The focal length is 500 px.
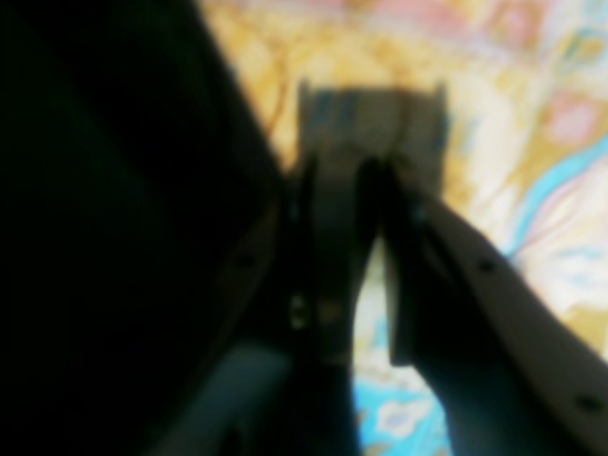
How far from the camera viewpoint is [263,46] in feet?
0.358

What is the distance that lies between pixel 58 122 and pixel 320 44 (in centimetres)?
6.0

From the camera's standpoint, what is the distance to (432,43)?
0.103 metres

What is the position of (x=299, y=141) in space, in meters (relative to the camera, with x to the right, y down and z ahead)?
(-0.001, -0.019, 0.113)

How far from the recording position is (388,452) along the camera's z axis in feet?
0.452

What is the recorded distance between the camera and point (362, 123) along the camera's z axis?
4.36 inches

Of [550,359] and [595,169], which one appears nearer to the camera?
[550,359]

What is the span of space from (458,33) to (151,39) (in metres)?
0.064

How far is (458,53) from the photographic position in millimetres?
103

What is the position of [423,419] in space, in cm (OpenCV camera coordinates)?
(3.3, 5.2, 13.3)

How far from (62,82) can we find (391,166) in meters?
0.073

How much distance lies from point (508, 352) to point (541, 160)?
6.3 centimetres

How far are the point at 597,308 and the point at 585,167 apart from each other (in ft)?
0.120

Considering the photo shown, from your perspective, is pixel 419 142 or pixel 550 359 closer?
pixel 550 359

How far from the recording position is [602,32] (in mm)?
97

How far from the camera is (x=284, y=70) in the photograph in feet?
0.361

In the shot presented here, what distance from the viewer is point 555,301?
0.117 m

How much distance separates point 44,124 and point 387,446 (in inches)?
4.63

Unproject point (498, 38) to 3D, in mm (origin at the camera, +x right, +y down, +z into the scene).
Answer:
(42, -40, 101)

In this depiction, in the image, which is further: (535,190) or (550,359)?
(535,190)

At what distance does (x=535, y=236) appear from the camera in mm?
113
